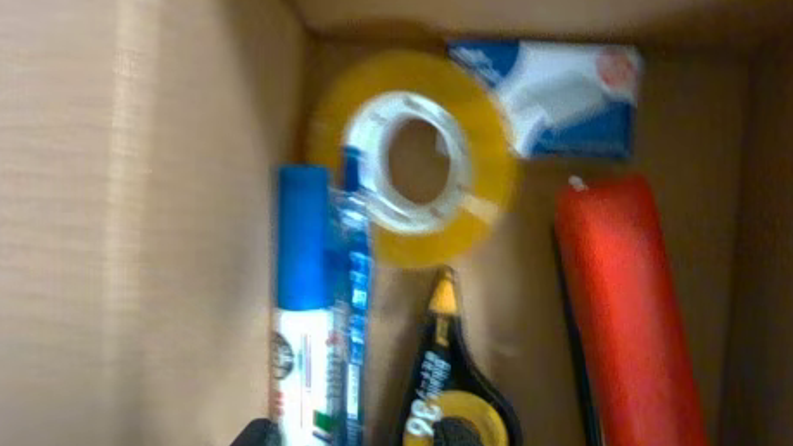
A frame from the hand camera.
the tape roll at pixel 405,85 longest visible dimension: 5.6 centimeters
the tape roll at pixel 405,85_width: 3.9 centimeters
